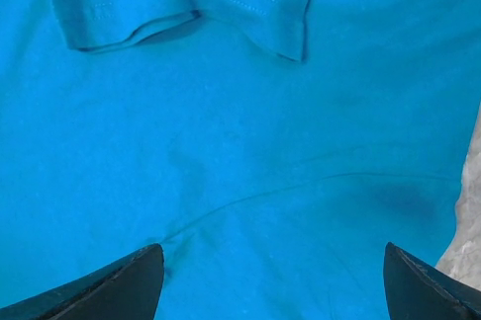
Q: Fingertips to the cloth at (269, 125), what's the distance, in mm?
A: I estimate 104 millimetres.
